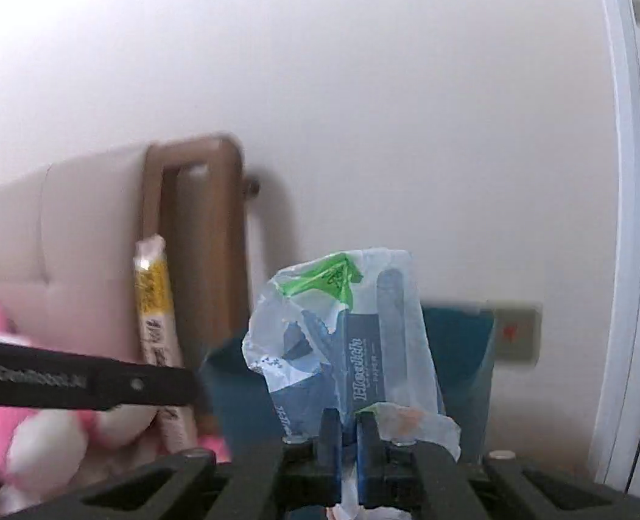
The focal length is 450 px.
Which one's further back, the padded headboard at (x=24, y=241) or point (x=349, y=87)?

padded headboard at (x=24, y=241)

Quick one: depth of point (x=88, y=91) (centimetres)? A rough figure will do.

73

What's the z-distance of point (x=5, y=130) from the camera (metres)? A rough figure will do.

0.83

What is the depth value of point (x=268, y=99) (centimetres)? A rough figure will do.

63

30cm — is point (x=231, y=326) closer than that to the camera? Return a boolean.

False

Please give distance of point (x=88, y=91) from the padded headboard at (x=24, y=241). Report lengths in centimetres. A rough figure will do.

30

